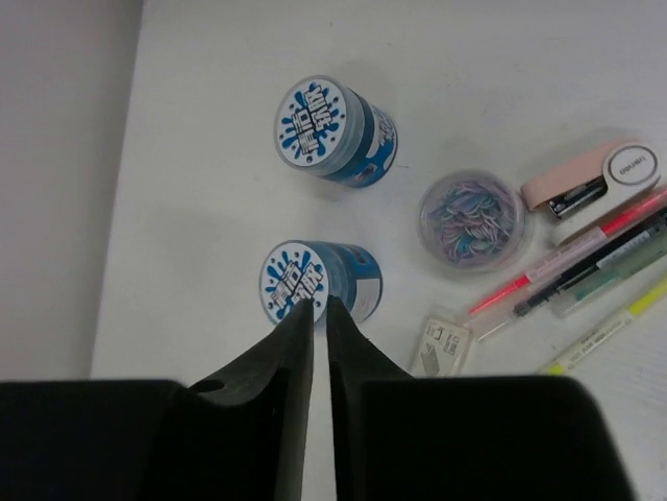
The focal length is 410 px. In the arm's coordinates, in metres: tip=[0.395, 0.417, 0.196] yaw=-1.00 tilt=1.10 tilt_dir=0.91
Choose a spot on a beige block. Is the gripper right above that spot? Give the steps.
Beige block: at (443, 346)
Going straight down, the gripper lands at: (458, 304)
Offset right in the image: about -0.008 m
Offset up in the image: about -0.027 m
Image right, in the arm's axes = (cos(yaw), sin(yaw)) = (cos(-1.00), sin(-1.00)) = (0.540, -0.841)
Image up, in the arm's axes = (-sin(yaw), cos(yaw)) = (0.841, 0.540)
Move = offset right * image right + offset up * image up = -0.008 * (0.540, -0.841) + (-0.027) * (0.841, 0.540) = (-0.027, -0.008) m
New position = tip + move = (0.395, 0.417) + (-0.027, -0.008) = (0.368, 0.409) m
Length of the move = sqrt((-0.027)^2 + (-0.008)^2) = 0.028 m
Lined up (within 0.02 m)? 0.028 >= 0.02, so no
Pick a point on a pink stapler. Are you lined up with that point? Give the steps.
Pink stapler: at (594, 177)
Going straight down, the gripper lands at: (458, 304)
Offset right in the image: about 0.086 m
Offset up in the image: about 0.067 m
Image right, in the arm's axes = (cos(yaw), sin(yaw)) = (cos(-1.00), sin(-1.00)) = (0.540, -0.841)
Image up, in the arm's axes = (-sin(yaw), cos(yaw)) = (0.841, 0.540)
Move = offset right * image right + offset up * image up = 0.086 * (0.540, -0.841) + 0.067 * (0.841, 0.540) = (0.103, -0.036) m
New position = tip + move = (0.395, 0.417) + (0.103, -0.036) = (0.498, 0.381) m
Length of the move = sqrt(0.103^2 + (-0.036)^2) = 0.109 m
Lined up (within 0.02 m)? 0.109 >= 0.02, so no
